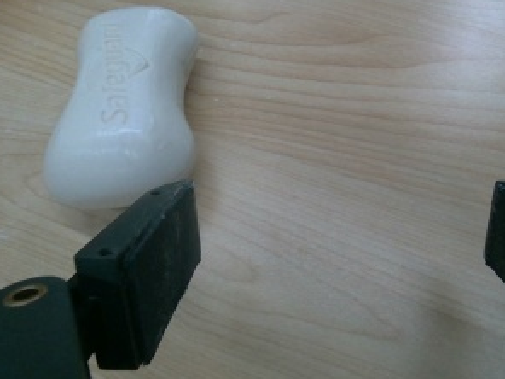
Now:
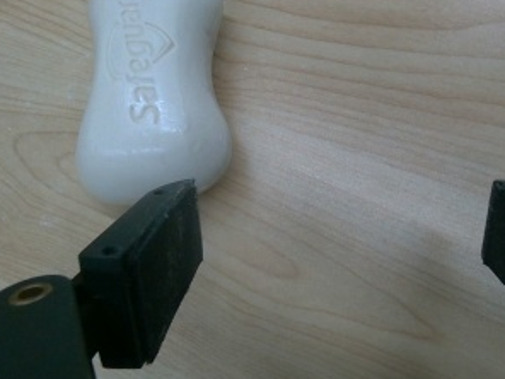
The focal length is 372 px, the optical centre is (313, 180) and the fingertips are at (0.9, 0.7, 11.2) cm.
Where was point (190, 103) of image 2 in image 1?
[159, 110]
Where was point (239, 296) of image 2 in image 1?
[193, 301]
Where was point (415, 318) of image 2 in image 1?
[377, 318]
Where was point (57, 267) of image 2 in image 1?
[7, 278]
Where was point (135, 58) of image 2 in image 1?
[112, 74]
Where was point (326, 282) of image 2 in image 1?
[285, 285]
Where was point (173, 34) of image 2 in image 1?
[149, 58]
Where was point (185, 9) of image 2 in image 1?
[162, 41]
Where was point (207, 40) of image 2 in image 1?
[181, 68]
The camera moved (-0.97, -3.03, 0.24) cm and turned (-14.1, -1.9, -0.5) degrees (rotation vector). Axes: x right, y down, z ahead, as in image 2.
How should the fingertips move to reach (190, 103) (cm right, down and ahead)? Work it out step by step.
In image 1: (159, 110)
Lens distortion: small
Corrected for the turn = (159, 110) rotated by (14.1, 1.9, 0.5) degrees = (162, 9)
Disparity in y = 9 − 103 = -94 px
Pixels from centre = 9 − 180 = -171 px
Depth = (focal length × move down − pixels from centre × move ahead) / disparity = (372 × (-3.03) − (-171) × 0.24) / (-94) = (-1127.16 − (-41.04)) / (-94) = -1086.12 / (-94) = 11.6 cm
Right of the camera = (x − centre x) × depth / focal length = (190 − 313) × 11.6 / 372 = -3.8 cm
Down from the camera = (y − centre y) × depth / focal length = (103 − 180) × 11.6 / 372 = -2.4 cm
Offset = (right, down, depth) − fingertips = (-3.8, -2.4, 11.6) − (0.9, 0.7, 11.2) = (-4.7, -3.1, 0.4) cm
If I closed now, would that point be between the fingertips? no
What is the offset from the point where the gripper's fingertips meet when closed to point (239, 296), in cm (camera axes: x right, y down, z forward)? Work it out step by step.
In image 1: (193, 301)
Lens distortion: small
Corrected for the turn = (193, 301) rotated by (14.1, 1.9, 0.5) degrees = (211, 204)
Disparity in y = 204 − 296 = -92 px
Pixels from centre = 204 − 180 = 24 px
Depth = (focal length × move down − pixels from centre × move ahead) / disparity = (372 × (-3.03) − 24 × 0.24) / (-92) = (-1127.16 − 5.76) / (-92) = -1132.92 / (-92) = 12.3 cm
Right of the camera = (x − centre x) × depth / focal length = (239 − 313) × 12.3 / 372 = -2.4 cm
Down from the camera = (y − centre y) × depth / focal length = (296 − 180) × 12.3 / 372 = 3.8 cm
Offset = (right, down, depth) − fingertips = (-2.4, 3.8, 12.3) − (0.9, 0.7, 11.2) = (-3.3, 3.1, 1.1) cm
If I closed now, would that point be between the fingertips? no
